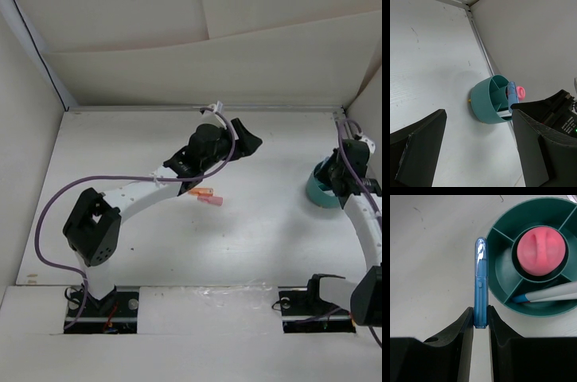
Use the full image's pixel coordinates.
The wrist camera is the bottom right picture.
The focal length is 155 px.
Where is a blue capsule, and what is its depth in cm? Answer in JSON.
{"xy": [481, 279], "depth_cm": 13.6}
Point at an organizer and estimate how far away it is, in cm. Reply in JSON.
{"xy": [544, 312], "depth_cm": 20.9}
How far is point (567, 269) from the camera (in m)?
0.24
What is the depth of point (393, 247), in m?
0.38
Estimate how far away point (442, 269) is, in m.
0.34
